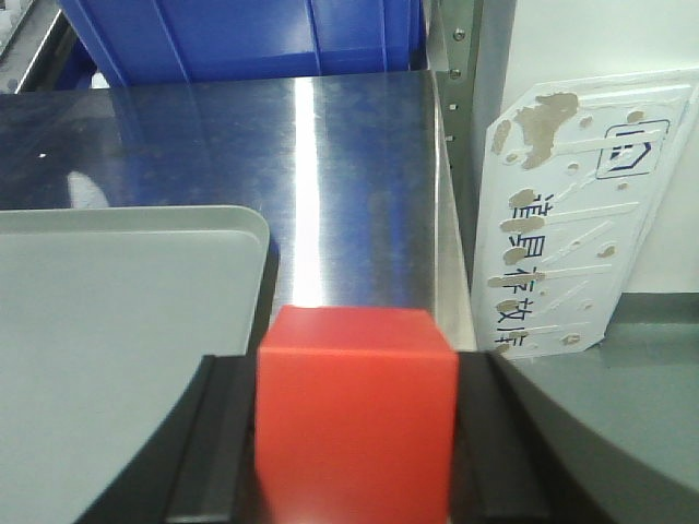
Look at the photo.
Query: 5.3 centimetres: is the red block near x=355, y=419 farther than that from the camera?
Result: yes
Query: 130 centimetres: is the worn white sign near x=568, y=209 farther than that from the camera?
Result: no
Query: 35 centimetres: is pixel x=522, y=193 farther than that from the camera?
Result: yes
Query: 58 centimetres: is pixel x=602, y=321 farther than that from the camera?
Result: yes
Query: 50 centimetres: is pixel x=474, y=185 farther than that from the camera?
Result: yes
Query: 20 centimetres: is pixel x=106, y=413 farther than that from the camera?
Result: yes
